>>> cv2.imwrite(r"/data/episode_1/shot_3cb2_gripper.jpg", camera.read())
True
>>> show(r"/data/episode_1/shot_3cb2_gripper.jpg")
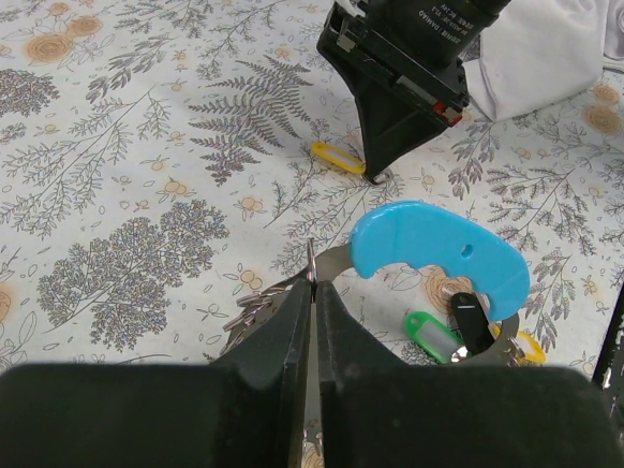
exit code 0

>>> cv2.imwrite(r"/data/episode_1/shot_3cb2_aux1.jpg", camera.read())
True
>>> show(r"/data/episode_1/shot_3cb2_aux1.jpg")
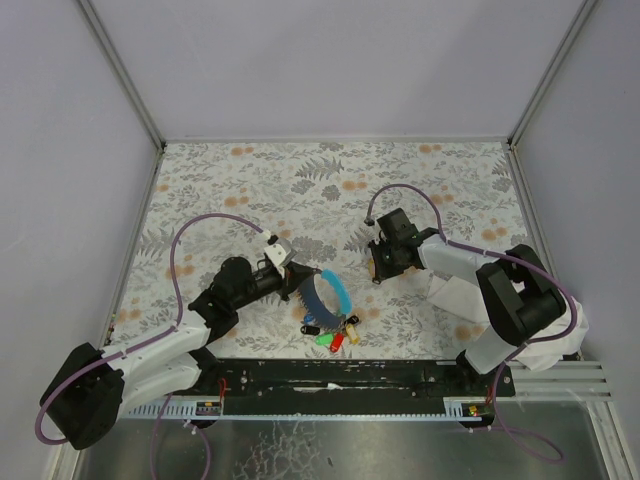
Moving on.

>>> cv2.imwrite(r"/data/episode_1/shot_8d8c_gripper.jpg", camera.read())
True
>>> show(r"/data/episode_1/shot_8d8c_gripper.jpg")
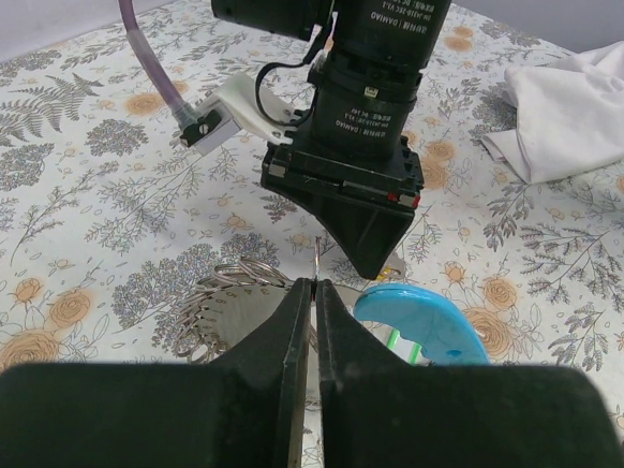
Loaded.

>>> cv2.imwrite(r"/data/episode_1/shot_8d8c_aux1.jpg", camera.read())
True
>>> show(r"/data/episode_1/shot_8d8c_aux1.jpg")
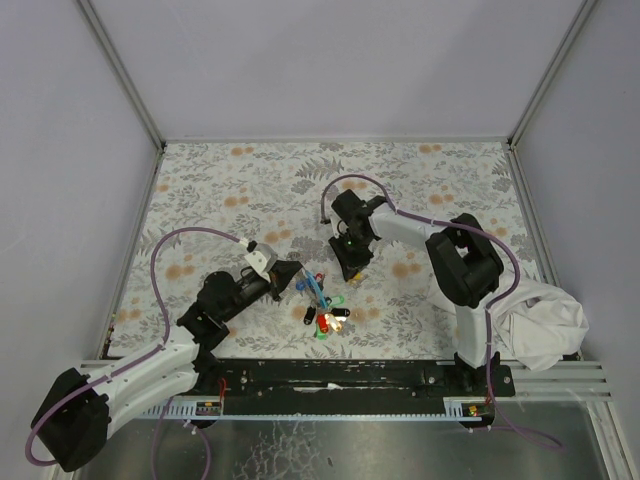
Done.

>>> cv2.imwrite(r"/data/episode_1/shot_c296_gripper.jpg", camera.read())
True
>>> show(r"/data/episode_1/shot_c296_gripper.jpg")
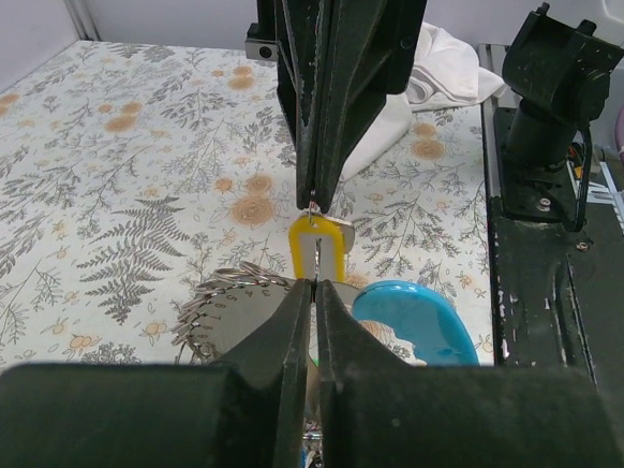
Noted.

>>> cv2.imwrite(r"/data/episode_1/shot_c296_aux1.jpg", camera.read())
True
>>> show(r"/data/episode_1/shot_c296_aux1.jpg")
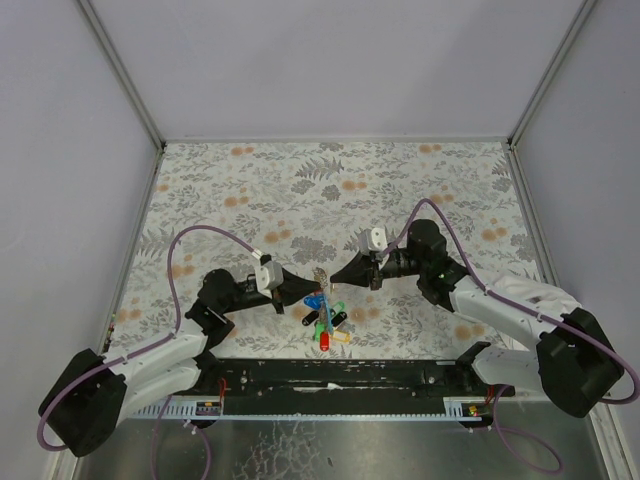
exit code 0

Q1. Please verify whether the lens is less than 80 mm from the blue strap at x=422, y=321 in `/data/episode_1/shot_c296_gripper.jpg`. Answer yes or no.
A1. no

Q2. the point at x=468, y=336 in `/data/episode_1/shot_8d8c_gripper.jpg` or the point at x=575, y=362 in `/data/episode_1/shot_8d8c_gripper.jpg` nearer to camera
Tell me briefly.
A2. The point at x=468, y=336 in `/data/episode_1/shot_8d8c_gripper.jpg` sits closer.

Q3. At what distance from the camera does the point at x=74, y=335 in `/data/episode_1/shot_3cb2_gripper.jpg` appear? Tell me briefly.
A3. Roughly 262 mm.

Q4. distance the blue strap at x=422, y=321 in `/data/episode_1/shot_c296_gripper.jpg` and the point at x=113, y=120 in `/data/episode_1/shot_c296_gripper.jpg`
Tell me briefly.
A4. Close to 542 mm.

